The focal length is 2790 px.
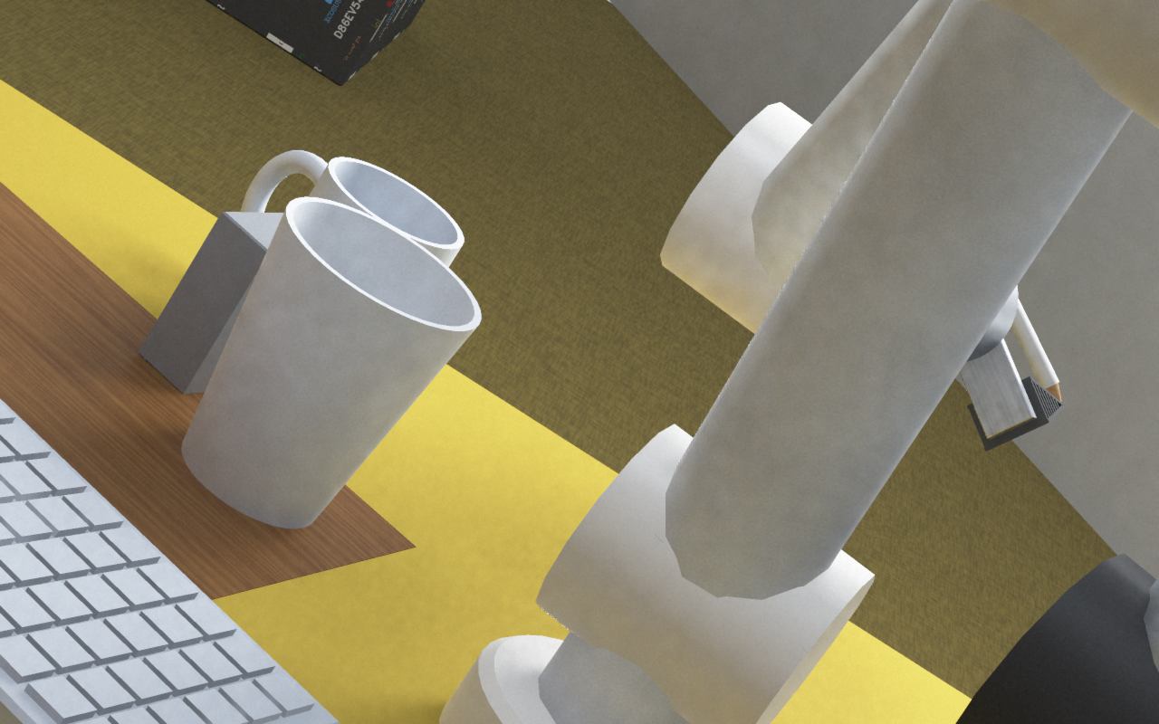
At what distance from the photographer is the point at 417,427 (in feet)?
3.95

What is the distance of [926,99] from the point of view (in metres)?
0.81

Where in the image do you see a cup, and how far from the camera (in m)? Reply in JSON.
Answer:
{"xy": [322, 361], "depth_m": 1.008}

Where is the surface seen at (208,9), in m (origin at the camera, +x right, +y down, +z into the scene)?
(-0.527, -0.501, 3.965)

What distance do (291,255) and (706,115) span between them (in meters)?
4.13

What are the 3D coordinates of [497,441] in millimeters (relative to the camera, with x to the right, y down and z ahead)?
(-37, 35, 1243)

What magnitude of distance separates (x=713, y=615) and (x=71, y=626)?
0.21 m

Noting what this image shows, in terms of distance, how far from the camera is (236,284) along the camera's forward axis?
1.08 meters

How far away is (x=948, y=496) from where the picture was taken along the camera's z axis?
396.9 cm

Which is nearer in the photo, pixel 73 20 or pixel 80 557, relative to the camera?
pixel 80 557

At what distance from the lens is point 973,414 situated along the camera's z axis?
49.49 inches

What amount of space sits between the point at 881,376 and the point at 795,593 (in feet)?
0.33

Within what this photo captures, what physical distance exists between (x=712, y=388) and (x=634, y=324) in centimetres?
14.5

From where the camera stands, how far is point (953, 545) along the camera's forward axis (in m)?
3.79

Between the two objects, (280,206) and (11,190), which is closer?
(11,190)

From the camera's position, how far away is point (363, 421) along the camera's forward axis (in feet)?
3.37

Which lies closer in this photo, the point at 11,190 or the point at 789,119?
the point at 789,119

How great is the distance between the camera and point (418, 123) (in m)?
4.07
